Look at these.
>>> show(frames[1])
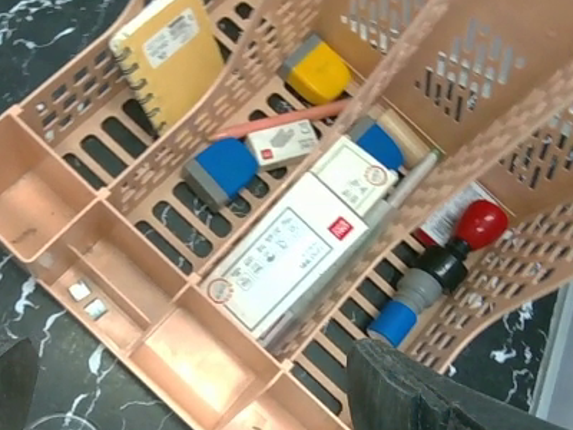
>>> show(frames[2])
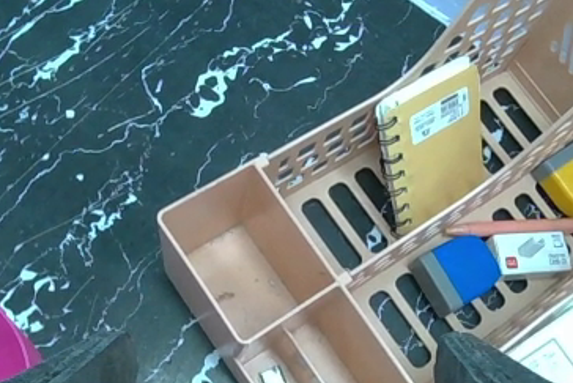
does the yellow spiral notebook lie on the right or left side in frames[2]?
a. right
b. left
a.
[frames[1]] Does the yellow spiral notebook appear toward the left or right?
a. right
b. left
b.
